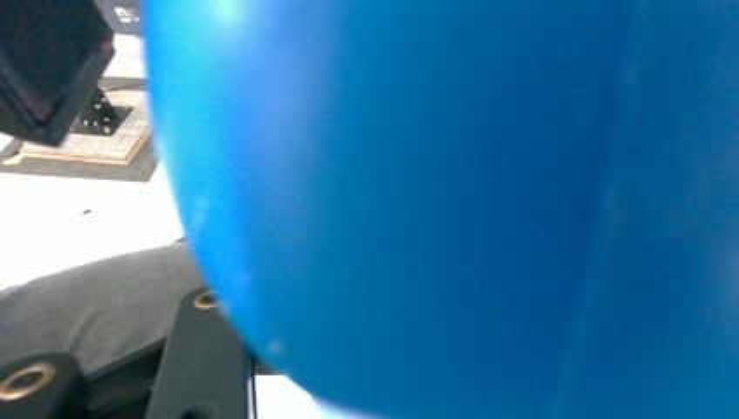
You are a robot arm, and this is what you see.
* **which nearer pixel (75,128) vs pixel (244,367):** pixel (244,367)
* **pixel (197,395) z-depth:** 0.062 meters
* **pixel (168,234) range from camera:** 1.151 meters
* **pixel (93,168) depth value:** 1.329 meters
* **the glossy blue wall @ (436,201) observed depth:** 0.051 meters
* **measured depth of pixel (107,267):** 0.405 meters
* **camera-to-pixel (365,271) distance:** 0.057 meters
